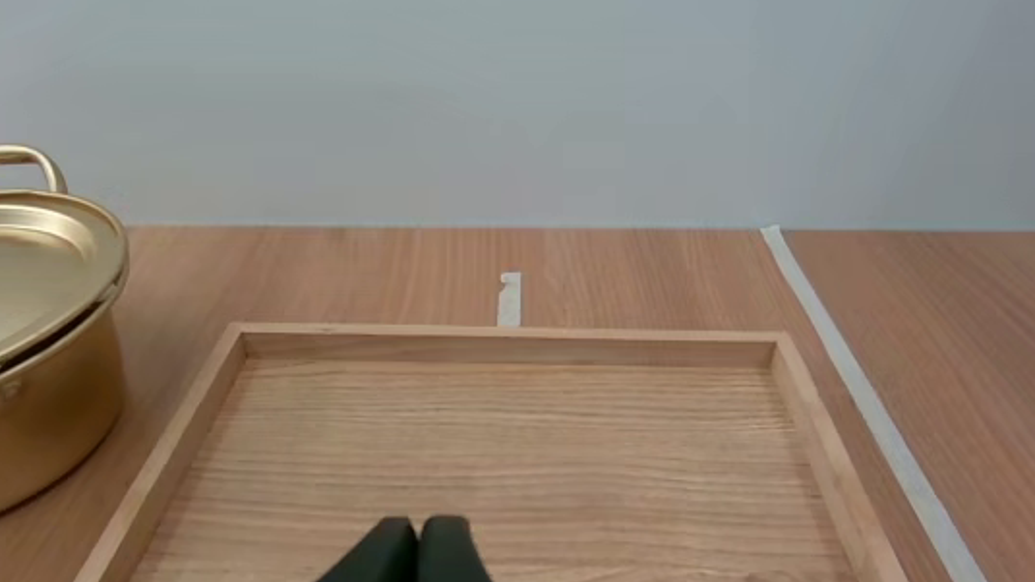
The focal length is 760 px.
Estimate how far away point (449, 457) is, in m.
0.300
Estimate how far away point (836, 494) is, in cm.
26.7
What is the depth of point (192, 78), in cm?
43.2
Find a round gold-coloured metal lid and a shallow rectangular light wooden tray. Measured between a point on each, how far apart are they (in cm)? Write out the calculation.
Round gold-coloured metal lid: at (18, 261), depth ≈ 30.3 cm
Shallow rectangular light wooden tray: at (658, 490), depth ≈ 28.6 cm
Offset in the image plane ≈ 27.1 cm
Depth offset = 30.3 − 28.6 = 1.7 cm
Straight-line distance = √(offset in the image plane² + depth offset²) = √(27.1² + 1.7²) = 27.2 cm
